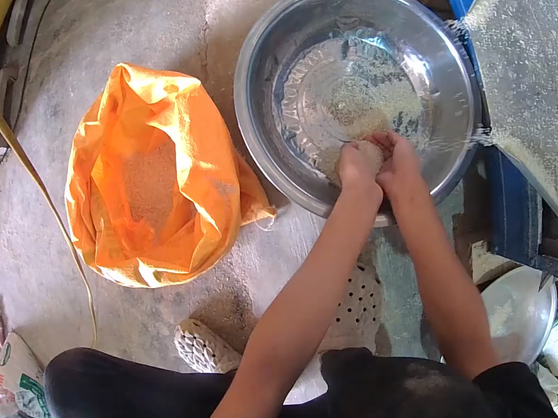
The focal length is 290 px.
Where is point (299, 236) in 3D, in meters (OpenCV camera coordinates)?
(0.040, 0.053, 0.552)

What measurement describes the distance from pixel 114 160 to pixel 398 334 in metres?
0.76

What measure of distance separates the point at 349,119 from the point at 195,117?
28.9 centimetres

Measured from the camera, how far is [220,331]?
63.4cm

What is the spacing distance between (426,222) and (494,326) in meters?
0.54

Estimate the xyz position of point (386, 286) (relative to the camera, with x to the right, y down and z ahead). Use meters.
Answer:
(0.223, 0.166, 0.561)

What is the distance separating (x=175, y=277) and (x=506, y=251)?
56.6cm

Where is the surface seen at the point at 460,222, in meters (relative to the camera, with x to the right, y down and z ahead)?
(0.394, 0.032, 0.538)

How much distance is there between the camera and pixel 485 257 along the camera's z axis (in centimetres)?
46.8

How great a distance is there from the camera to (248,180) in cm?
53.0

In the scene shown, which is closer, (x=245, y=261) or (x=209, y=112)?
(x=209, y=112)

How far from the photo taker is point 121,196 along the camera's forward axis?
57.6 cm

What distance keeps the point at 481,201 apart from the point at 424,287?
33.5 cm

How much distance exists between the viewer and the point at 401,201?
1.243 feet

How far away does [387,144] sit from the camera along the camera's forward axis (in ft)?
1.56

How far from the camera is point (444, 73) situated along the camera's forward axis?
43.8cm

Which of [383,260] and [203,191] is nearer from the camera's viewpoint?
[203,191]

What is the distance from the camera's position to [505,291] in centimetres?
55.2

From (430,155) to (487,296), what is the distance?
1.417 ft

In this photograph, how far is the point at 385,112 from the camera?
1.681 feet
